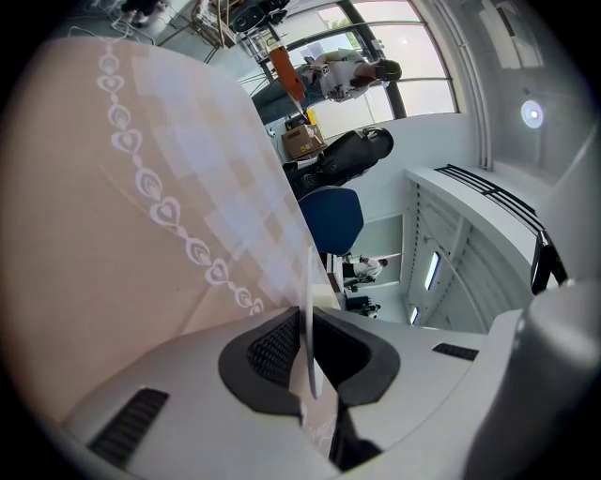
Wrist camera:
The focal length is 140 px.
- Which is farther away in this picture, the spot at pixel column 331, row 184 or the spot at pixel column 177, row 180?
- The spot at pixel column 331, row 184.
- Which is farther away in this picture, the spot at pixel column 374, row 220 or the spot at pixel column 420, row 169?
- The spot at pixel column 374, row 220.
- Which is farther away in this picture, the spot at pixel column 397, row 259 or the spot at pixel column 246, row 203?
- The spot at pixel column 397, row 259.
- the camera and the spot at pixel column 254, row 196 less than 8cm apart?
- No.
